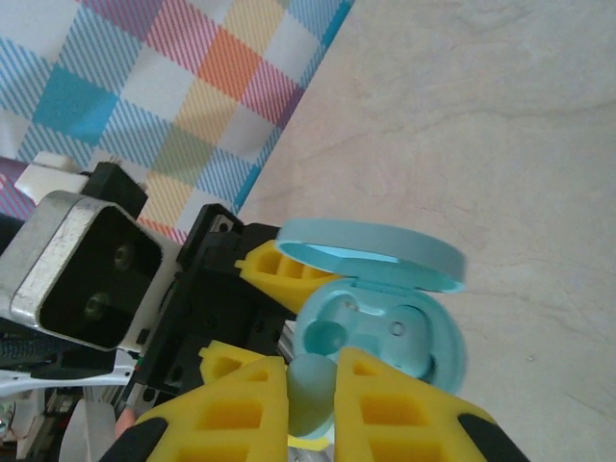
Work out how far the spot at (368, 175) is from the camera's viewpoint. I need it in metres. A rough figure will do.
Around 0.50 m.

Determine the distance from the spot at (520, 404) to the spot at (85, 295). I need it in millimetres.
Roughly 332 mm.

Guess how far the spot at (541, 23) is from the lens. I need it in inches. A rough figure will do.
Maybe 15 in.

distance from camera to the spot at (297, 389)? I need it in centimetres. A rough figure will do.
About 8 cm.

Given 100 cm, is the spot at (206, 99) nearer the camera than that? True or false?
True.

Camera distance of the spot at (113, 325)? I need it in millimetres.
I'd say 128 mm.

